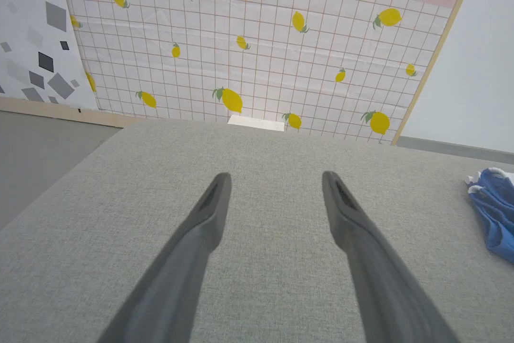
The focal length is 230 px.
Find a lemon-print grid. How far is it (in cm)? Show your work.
Location: (281, 73)
Edge pixels: (89, 71), (423, 71)
Span in the image = 423 - 89 = 334 px
Actual span ≈ 122.7 cm
Distance from the camera = focal length × actual span / span in the image = 230 × 122.7 / 334 = 84.5 cm
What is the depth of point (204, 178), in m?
0.29
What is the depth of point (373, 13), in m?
0.70
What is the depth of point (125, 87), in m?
0.90
